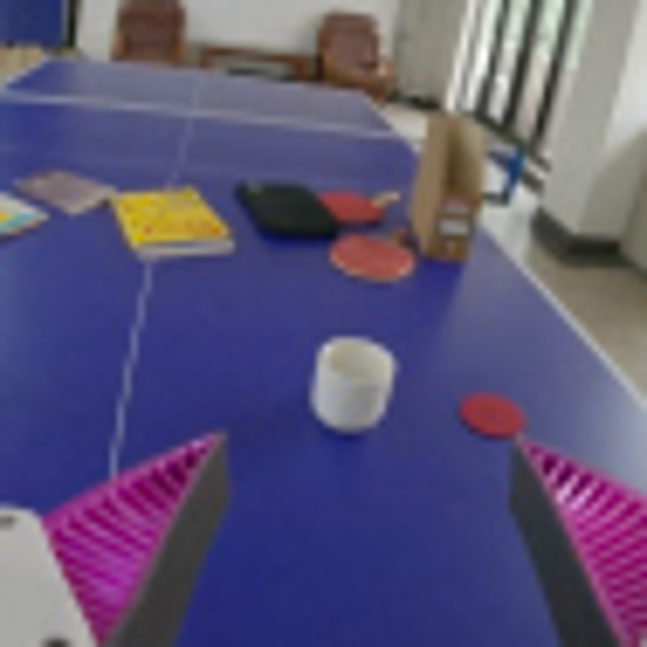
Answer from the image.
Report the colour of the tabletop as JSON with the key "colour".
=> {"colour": "blue"}
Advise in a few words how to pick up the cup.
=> Grip its sides gently, keeping it upright.
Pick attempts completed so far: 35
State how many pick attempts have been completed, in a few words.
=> 35 pick attempts
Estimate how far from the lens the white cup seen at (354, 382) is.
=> 26.1 inches
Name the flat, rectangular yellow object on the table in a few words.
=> A yellow book.
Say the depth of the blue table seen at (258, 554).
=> 21.5 inches
